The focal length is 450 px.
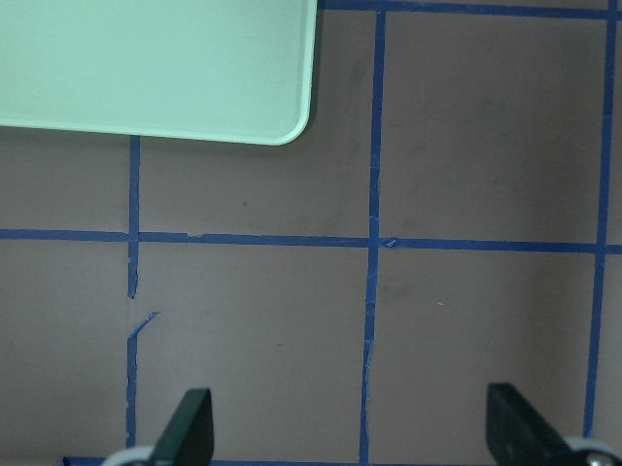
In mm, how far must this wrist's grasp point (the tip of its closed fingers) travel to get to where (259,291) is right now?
309

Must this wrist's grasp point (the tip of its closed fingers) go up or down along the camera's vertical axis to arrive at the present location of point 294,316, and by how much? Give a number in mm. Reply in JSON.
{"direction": "down", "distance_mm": 27}

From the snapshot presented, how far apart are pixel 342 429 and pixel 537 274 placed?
0.260 metres

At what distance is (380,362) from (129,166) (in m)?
0.325

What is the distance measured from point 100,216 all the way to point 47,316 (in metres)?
0.117

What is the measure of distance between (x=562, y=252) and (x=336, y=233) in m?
0.234

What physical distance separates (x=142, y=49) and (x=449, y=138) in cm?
31.9

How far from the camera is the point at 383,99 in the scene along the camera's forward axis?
454mm

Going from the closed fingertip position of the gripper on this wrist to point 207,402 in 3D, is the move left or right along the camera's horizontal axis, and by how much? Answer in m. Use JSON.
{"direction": "left", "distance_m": 0.045}

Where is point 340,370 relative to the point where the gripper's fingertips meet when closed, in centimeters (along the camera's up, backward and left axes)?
(-8.3, -30.8, -1.7)

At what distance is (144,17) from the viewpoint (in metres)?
0.443

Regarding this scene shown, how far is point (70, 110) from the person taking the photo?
1.469 ft

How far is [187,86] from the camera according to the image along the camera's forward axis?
44.8 centimetres

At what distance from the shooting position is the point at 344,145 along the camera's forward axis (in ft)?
1.494

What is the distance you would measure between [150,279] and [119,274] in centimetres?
3.2

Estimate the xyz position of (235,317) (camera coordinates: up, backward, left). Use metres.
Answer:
(-0.086, -0.464, 0.079)

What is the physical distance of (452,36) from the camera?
0.451m

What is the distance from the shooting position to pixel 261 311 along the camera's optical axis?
0.464 metres

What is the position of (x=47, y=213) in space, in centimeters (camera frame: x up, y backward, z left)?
(2.2, -45.4, 26.8)

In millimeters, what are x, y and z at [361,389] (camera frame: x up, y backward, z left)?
(-162, -470, -51)

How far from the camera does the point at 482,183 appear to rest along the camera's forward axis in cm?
46.0

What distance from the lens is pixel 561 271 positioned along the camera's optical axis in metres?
0.467
